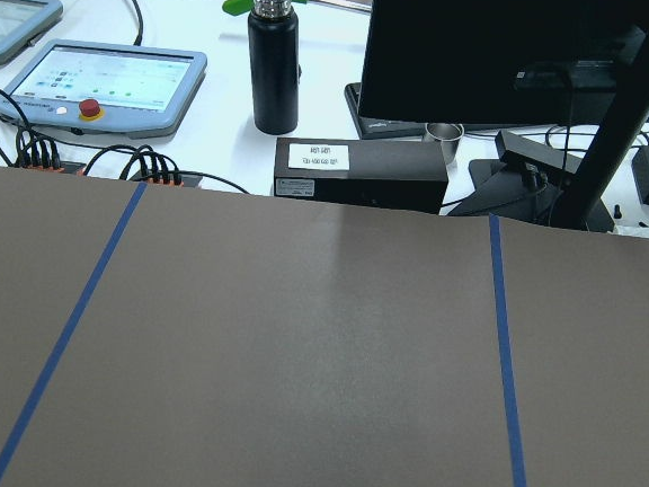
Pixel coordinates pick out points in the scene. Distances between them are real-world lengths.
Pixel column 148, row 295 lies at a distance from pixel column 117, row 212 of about 4.8 inches.
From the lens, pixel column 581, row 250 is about 22.2 inches away.
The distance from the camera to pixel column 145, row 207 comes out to 22.5 inches.
